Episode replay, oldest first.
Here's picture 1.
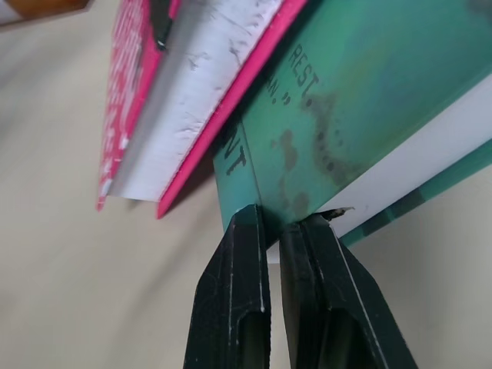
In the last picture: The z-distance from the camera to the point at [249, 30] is nine centimetres.
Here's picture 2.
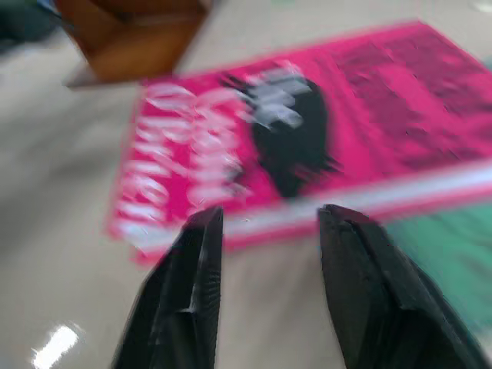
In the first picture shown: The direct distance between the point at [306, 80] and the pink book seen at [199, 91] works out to four centimetres.
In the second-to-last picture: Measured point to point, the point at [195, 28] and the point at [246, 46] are two centimetres apart.
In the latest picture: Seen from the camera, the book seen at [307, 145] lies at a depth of eighteen centimetres.
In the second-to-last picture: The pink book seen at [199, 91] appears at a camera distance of eleven centimetres.
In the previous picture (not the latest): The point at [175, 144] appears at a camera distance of twelve centimetres.
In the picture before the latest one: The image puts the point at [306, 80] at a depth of nine centimetres.
